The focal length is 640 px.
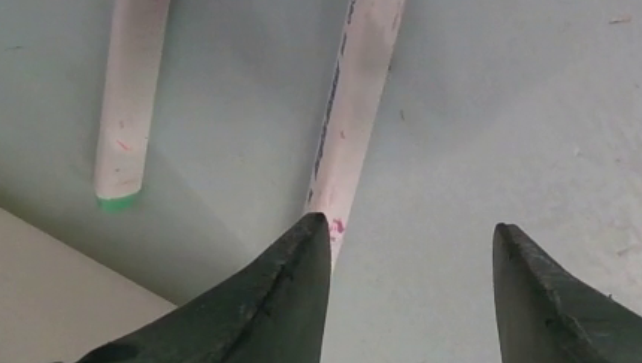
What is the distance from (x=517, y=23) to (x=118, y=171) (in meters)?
0.12

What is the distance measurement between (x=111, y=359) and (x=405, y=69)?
0.11 metres

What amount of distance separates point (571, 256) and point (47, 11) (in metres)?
0.16

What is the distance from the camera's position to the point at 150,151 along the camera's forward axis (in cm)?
19.5

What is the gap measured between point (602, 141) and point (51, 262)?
0.16m

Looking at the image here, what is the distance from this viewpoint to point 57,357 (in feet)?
0.58

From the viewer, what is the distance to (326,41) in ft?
0.54

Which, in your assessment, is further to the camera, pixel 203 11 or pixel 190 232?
pixel 190 232

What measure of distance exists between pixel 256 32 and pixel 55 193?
0.09 m

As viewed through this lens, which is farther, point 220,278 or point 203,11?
point 220,278

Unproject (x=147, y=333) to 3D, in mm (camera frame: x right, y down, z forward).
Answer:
(-23, 20, 91)

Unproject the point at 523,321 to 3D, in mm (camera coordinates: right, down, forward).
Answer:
(33, 23, 101)

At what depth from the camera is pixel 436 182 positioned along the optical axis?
17.4cm

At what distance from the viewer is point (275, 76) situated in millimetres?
172

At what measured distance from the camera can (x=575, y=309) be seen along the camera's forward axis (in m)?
0.09

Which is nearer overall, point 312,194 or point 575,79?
point 575,79

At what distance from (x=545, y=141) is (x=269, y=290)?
9.1cm

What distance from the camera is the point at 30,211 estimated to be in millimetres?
219

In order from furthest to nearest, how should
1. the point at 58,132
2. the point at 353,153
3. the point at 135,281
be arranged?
1. the point at 135,281
2. the point at 58,132
3. the point at 353,153

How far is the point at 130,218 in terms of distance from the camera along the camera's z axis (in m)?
0.21

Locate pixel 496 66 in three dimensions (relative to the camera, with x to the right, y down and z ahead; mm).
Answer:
(43, -28, 154)

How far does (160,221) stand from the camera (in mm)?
207

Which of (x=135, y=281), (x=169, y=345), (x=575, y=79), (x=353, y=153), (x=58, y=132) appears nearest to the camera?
(x=169, y=345)
